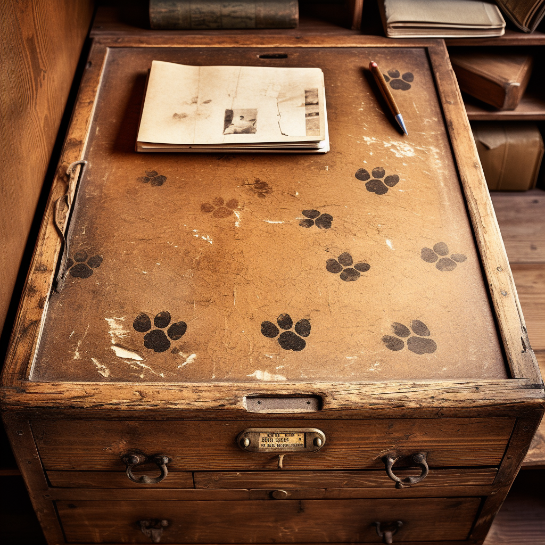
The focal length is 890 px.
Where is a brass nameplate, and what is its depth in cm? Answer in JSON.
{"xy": [281, 439], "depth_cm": 96.1}
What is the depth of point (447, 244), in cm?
102.9
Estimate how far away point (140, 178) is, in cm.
108.3
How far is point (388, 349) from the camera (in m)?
0.956
